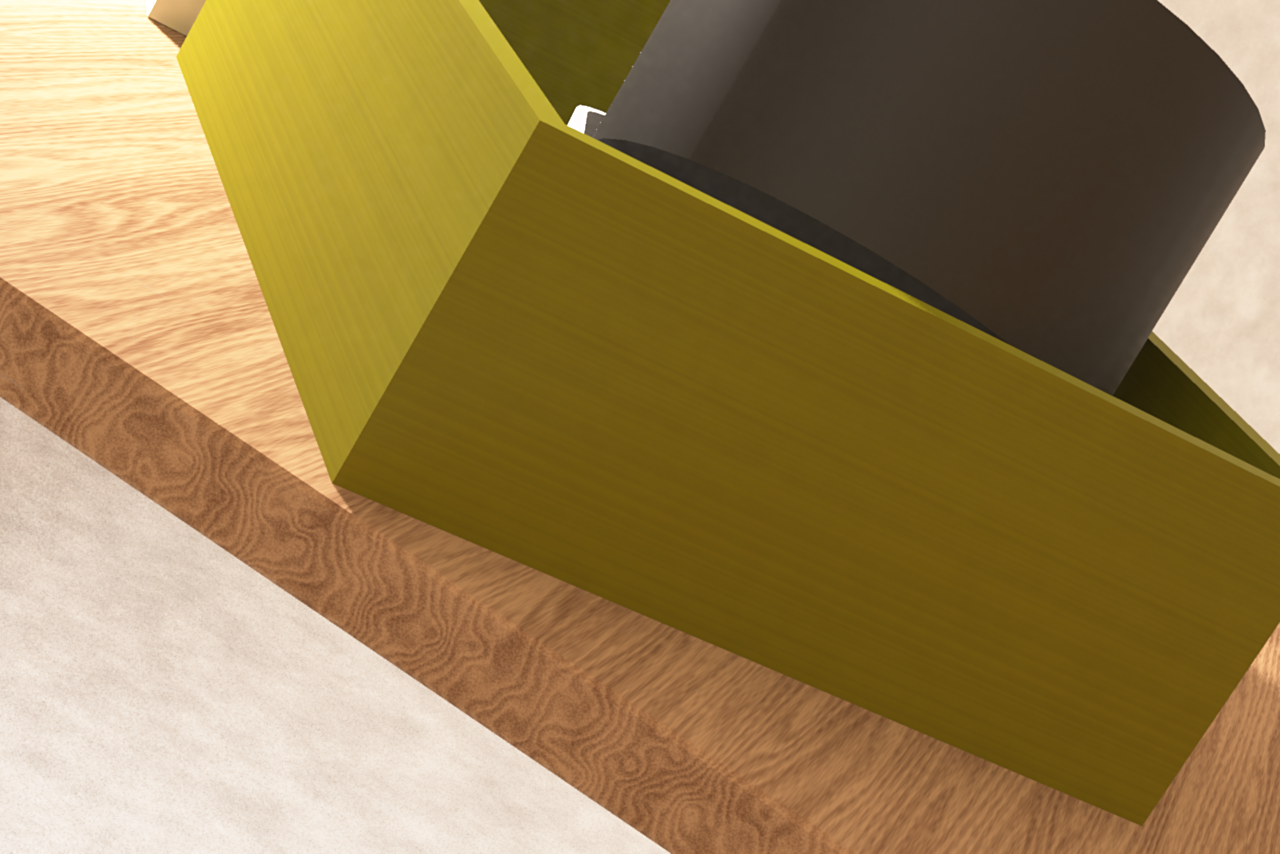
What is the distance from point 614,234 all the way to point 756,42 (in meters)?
0.130

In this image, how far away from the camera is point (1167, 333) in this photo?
3916 millimetres

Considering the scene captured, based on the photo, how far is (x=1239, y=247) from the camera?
12.691 feet

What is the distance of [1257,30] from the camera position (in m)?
3.898

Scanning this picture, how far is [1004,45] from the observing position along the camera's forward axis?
924mm

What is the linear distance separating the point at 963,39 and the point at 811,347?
0.120m

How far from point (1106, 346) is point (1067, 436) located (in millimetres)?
67

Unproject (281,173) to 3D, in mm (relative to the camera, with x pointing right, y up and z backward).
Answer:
(-121, 85, -1013)

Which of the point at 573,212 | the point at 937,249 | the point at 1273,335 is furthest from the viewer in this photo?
the point at 1273,335

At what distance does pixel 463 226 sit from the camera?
2.759ft

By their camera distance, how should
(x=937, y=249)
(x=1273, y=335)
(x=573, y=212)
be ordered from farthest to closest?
1. (x=1273, y=335)
2. (x=937, y=249)
3. (x=573, y=212)

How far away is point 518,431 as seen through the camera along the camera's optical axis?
2.819 feet

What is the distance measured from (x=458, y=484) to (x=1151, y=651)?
23.5 cm

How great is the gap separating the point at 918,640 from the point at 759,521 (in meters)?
0.070

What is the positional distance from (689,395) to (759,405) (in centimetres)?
2.2

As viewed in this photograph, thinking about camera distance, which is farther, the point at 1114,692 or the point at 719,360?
the point at 1114,692

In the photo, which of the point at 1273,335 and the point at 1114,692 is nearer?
the point at 1114,692

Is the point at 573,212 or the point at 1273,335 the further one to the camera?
the point at 1273,335

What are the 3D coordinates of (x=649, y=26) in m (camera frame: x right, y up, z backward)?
(0.004, 0.164, -1.236)

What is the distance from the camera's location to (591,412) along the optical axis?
0.863 m

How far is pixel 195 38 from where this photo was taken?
3.895 ft

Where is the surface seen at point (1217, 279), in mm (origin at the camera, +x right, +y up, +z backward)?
(744, 190, -3881)

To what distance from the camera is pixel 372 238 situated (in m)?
0.905
